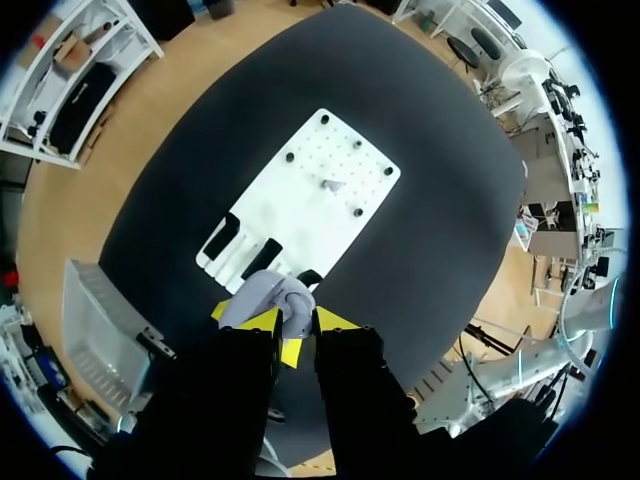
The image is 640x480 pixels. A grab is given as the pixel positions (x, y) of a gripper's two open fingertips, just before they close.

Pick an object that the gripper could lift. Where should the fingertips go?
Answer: [[214, 227], [238, 247]]

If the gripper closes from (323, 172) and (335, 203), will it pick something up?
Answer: Yes

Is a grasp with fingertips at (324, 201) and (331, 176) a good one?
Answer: Yes

